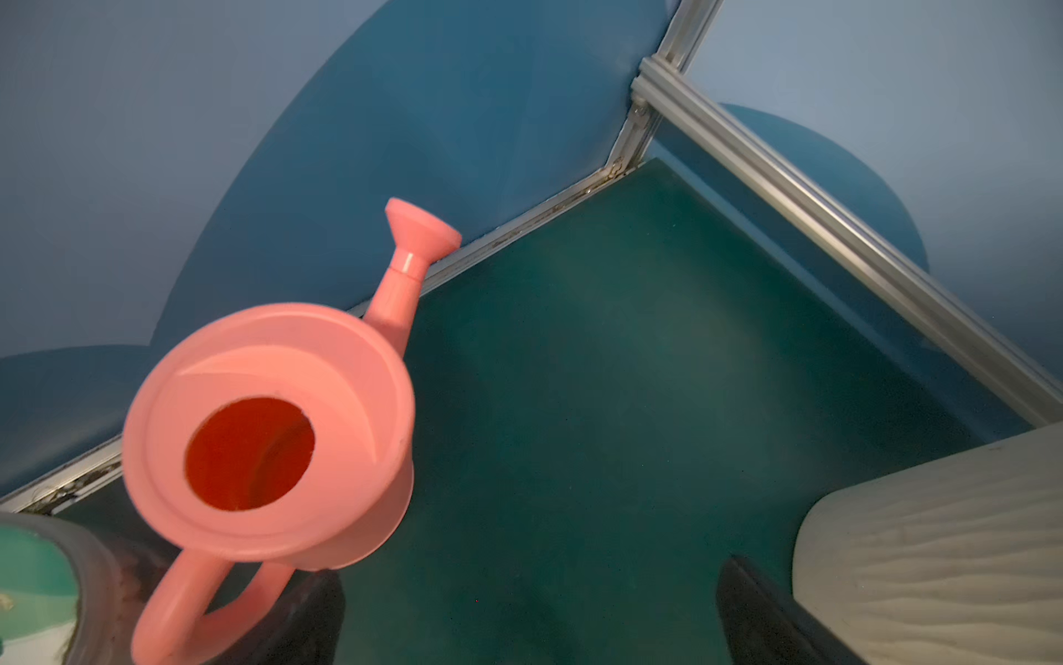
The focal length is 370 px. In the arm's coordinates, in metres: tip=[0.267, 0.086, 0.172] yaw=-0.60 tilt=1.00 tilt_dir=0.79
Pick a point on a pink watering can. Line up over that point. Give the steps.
Pink watering can: at (252, 382)
Spot straight below the gripper: (447, 587)
Offset right in the image ≈ -0.090 m
Offset up in the image ≈ 0.061 m
Image right, in the arm's axes = (cos(yaw), sin(yaw)) = (cos(-0.60), sin(-0.60)) = (0.825, -0.565)
Image up, in the arm's axes = (-sin(yaw), cos(yaw)) = (0.565, 0.825)
Move = offset right × image right + offset up × image up = -0.090 × (0.825, -0.565) + 0.061 × (0.565, 0.825) = (-0.040, 0.101) m
Goal = tip + move = (0.267, 0.086) + (-0.040, 0.101) = (0.227, 0.187) m
Length of the move = √((-0.040)² + 0.101²) = 0.109 m
Lined up already (within 0.02 m)? 0.109 ≥ 0.02, so no
